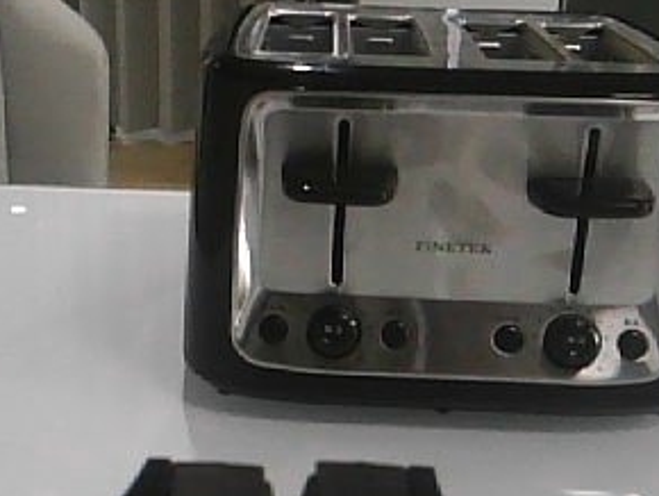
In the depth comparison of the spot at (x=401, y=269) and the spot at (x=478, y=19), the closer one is the spot at (x=401, y=269).
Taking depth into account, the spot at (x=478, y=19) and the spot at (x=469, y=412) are 250 mm apart.
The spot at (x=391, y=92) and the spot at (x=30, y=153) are 1206 mm apart.
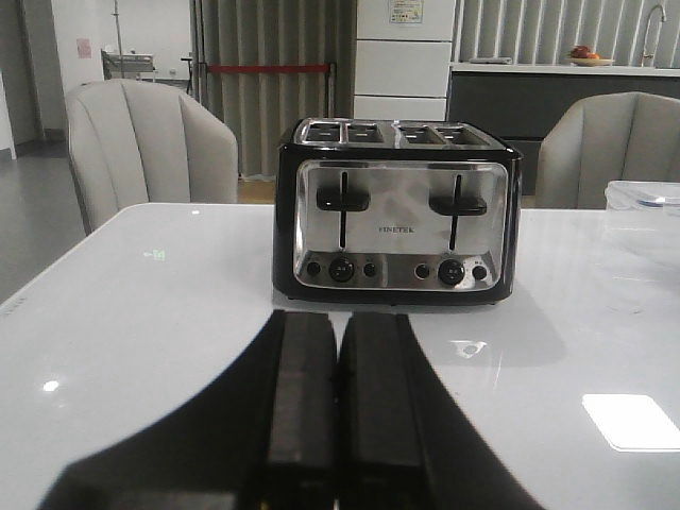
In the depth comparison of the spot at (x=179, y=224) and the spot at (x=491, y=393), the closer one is the spot at (x=491, y=393).
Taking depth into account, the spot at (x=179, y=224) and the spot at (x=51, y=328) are 318 mm apart.
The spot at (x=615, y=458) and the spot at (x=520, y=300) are 245 mm apart.
